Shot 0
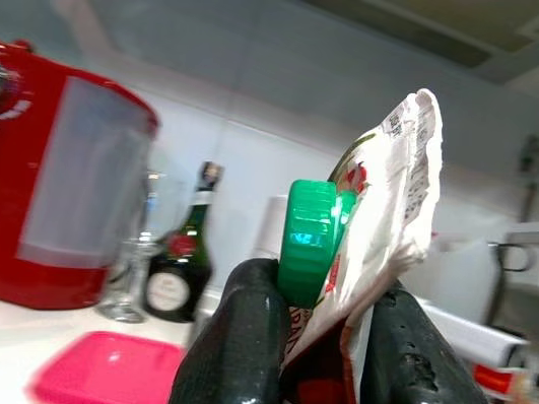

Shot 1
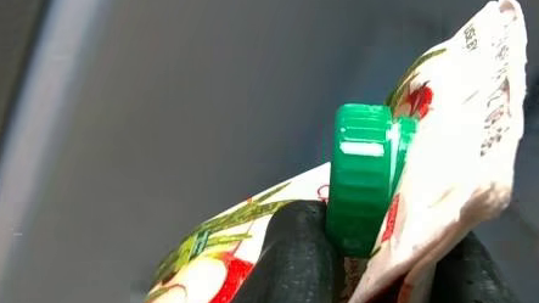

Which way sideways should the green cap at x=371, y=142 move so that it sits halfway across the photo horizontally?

left

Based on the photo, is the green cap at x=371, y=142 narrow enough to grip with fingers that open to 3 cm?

yes

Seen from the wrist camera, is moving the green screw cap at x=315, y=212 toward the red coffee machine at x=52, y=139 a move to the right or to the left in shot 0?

left

